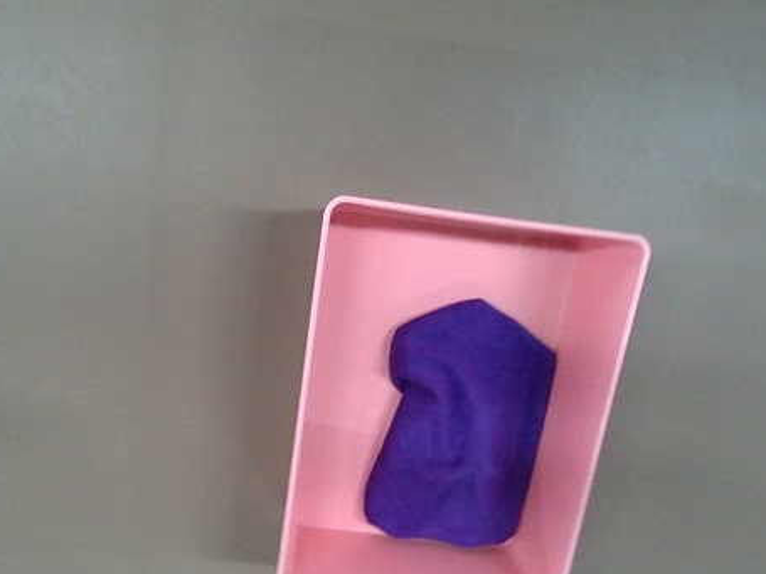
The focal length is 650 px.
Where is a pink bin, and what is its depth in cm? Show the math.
Location: (394, 261)
Endpoints: (301, 392), (603, 433)
Size in pixels = √((603 - 301)² + (433 - 392)²) = 305 px
Physical size ≈ 25.7 cm
Distance = focal length · physical size / size in pixels = 650 · 25.7 / 305 = 54.8 cm
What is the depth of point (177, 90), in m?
0.53
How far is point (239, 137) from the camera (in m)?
0.54
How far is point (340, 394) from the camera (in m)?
0.60
